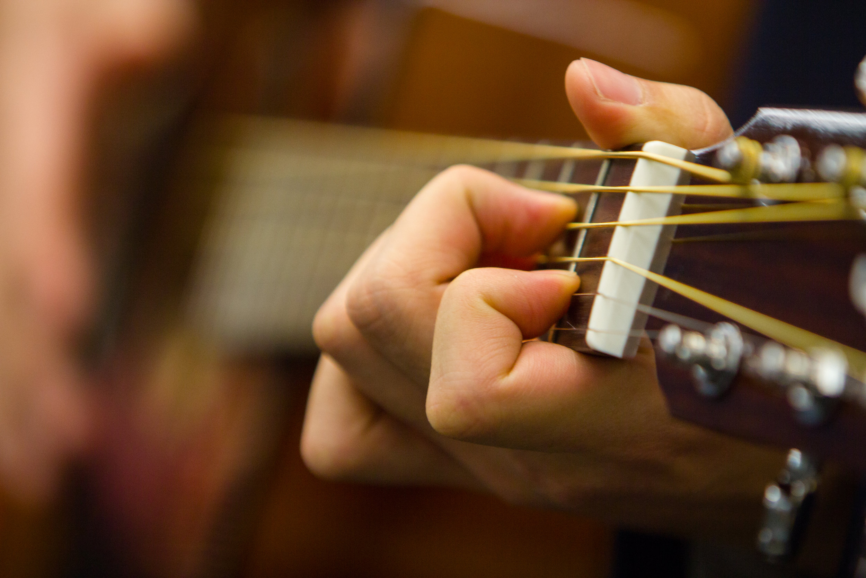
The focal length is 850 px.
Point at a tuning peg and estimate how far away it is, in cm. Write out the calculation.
Location: (787, 506)
Edges: (771, 559), (803, 453)
Apparent size = √((803 − 771)² + (559 − 453)²) = 111 px
Actual size ≈ 2.3 cm
Distance from the camera = focal length × actual size ÷ apparent size = 850 × 2.3 ÷ 111 = 17.6 cm
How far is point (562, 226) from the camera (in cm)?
21.2
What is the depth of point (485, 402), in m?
0.177
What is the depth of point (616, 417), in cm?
19.2
